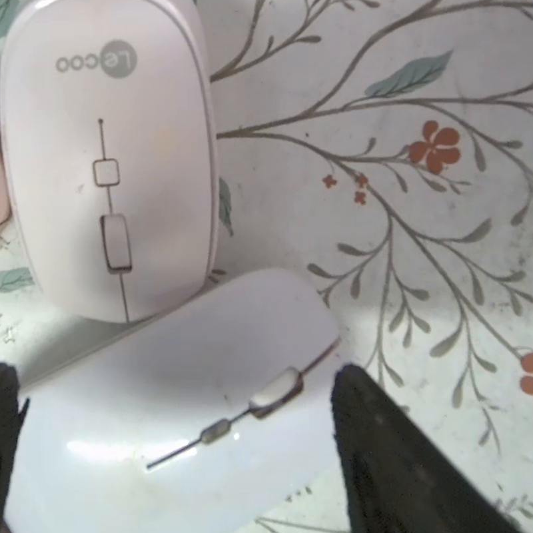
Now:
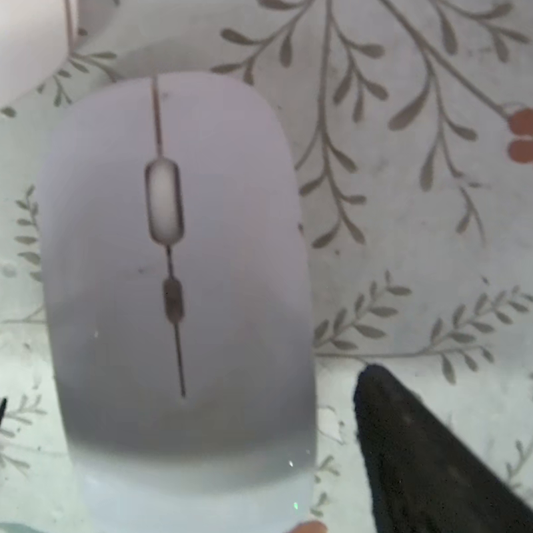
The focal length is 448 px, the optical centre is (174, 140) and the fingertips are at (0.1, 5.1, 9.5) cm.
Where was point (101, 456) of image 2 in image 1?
out of view
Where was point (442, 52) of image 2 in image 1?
[472, 302]
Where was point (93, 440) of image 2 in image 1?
out of view
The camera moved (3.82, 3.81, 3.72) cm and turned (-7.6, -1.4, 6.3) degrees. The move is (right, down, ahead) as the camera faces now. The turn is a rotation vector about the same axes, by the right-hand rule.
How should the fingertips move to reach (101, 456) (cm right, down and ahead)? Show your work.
Match in image 1: out of view, so can't triangulate
Estimated depth ≈ 8.6 cm
Right of the camera ≈ -1.4 cm
Down from the camera ≈ 5.7 cm
Offset = (right, down, depth) - fingertips = (-1.4, 5.7, 8.6) - (0.1, 5.1, 9.5) = (-1.5, 0.6, -0.9) cm
Is that point where the fingertips would close? yes
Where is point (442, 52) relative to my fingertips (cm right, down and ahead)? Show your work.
Match in image 1: (472, 302)
Lens distortion: small, but non-square pixels can throw off triangulation
Estimated depth ≈ 10.8 cm
Right of the camera = (x - centre x) · depth / focal length = (442 - 174) · 10.8 / 448 = 6.5 cm
Down from the camera = (y - centre y) · depth / focal length = (52 - 140) · 10.8 / 448 = -2.1 cm
Offset = (right, down, depth) - fingertips = (6.5, -2.1, 10.8) - (0.1, 5.1, 9.5) = (6.4, -7.2, 1.3) cm
Is that point where the fingertips would close? no
